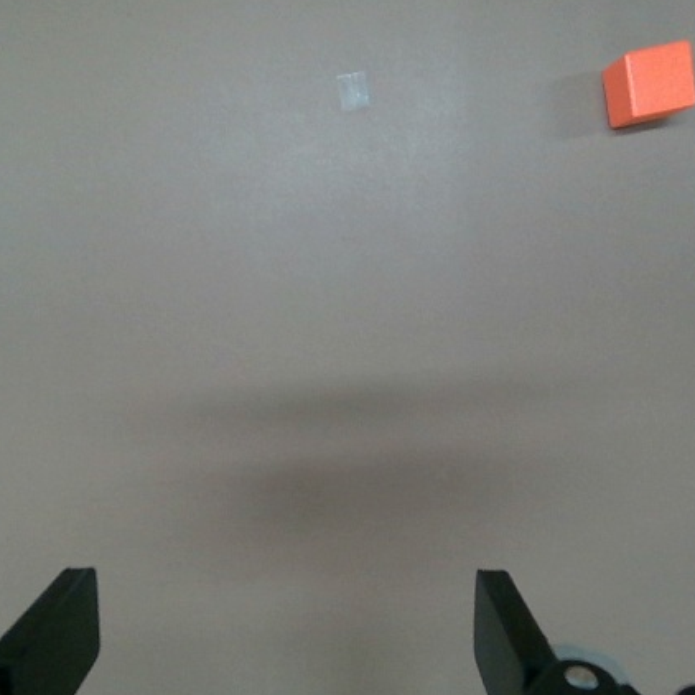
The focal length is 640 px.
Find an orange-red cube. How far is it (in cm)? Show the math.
Position in the image: (648, 86)
Edge pixels: (643, 48), (657, 118)
Size in the image = √((657 - 643)² + (118 - 48)²) = 71 px
Actual size ≈ 5.4 cm
Distance = focal length × actual size / size in the image = 640 × 5.4 / 71 = 48.7 cm
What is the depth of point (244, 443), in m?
0.596
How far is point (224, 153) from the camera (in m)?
0.558
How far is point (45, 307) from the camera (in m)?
0.586
